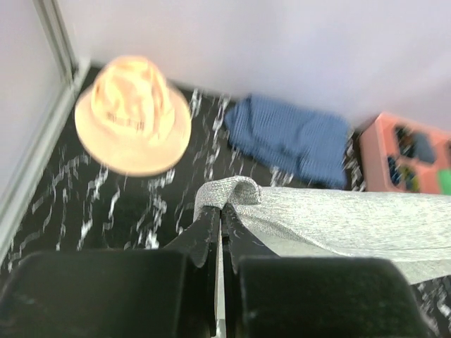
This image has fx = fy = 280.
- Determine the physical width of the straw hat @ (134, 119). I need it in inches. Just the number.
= 9.1
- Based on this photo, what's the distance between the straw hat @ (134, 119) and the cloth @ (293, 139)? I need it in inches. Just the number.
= 14.8
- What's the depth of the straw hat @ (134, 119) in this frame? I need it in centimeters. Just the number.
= 55.3
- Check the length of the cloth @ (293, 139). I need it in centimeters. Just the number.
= 31.2
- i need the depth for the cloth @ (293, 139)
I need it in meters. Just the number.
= 0.682
